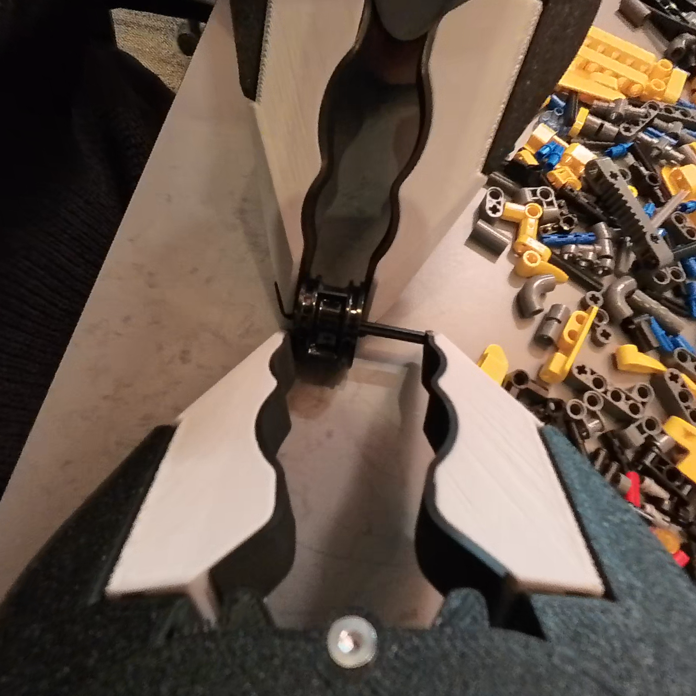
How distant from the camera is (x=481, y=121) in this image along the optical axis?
121mm

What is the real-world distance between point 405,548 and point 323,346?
0.073m

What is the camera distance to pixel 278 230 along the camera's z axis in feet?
0.455

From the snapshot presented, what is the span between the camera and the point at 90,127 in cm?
21.7

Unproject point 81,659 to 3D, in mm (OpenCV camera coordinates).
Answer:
(-34, 40, 53)

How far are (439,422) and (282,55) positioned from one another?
0.350 ft

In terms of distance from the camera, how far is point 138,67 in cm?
28.5

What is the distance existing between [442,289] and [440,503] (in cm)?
11.5

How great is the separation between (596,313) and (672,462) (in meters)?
0.063

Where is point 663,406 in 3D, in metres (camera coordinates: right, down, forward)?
(0.126, 0.024, 0.161)

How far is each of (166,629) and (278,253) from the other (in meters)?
0.112

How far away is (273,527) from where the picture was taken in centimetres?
6.9

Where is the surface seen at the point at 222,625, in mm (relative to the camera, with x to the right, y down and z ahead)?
(-19, 42, 62)

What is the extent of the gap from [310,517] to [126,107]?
23.7cm

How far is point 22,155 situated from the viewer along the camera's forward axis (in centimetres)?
18.2

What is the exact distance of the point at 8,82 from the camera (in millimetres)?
176

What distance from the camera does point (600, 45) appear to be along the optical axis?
0.224 meters

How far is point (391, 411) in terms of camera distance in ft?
0.502
